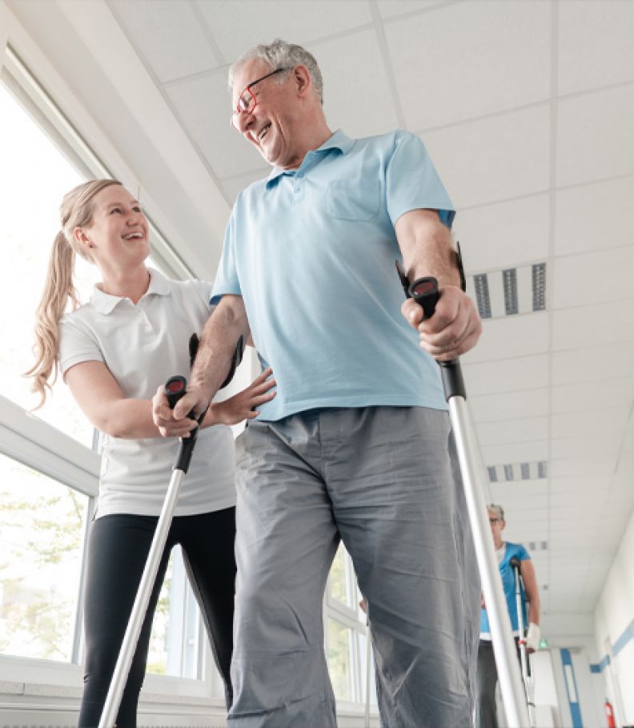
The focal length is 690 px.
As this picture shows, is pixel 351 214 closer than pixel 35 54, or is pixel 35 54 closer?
pixel 351 214

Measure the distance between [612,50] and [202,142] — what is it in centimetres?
202

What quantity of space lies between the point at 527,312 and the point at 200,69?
3076 mm

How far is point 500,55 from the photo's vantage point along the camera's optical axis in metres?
3.14

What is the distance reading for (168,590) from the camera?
137 inches

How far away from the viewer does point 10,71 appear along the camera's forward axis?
276 centimetres

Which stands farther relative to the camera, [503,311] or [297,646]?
[503,311]

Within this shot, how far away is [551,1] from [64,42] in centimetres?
207

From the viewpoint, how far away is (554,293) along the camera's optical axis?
16.2 feet

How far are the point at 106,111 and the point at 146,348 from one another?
6.83ft

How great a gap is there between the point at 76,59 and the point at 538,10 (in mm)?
2002

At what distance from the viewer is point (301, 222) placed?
4.62 feet

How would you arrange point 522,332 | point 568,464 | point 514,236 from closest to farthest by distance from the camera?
point 514,236
point 522,332
point 568,464

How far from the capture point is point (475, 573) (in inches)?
49.9

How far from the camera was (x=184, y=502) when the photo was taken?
1.54 meters

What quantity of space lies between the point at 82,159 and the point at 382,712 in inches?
112

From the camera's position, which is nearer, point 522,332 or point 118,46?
point 118,46

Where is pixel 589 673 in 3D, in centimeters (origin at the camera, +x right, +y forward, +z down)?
(690, 1738, 784)

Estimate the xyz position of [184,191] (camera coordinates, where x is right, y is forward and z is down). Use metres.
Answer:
(-0.73, 3.79, -0.96)

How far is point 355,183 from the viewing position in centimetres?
139

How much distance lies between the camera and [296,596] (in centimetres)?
113

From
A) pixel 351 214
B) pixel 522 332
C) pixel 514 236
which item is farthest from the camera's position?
pixel 522 332

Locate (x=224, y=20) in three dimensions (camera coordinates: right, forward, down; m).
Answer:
(-0.40, 2.94, -1.47)
